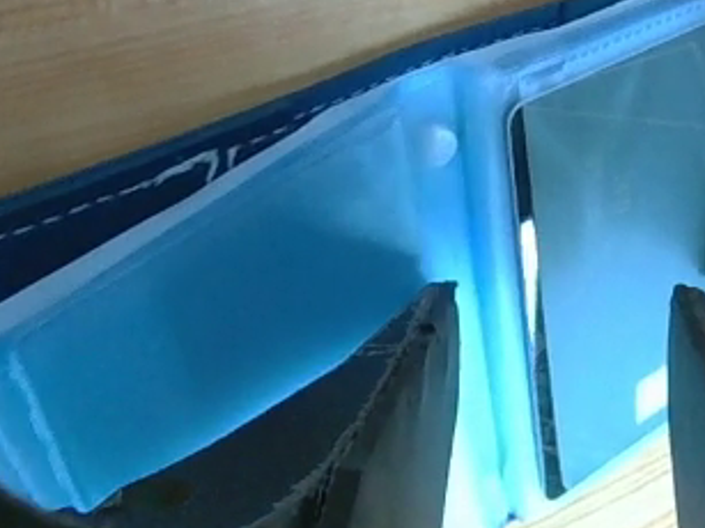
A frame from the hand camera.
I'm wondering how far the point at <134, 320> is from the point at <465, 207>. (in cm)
Looks like 5.0 centimeters.
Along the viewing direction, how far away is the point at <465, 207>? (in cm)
15.2 centimeters.
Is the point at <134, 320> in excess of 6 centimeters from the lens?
Yes.
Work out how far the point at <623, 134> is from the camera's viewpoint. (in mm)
About 157 millimeters from the camera.
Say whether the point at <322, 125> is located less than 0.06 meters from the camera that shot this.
No.
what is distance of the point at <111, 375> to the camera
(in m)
I'd say 0.136 meters.
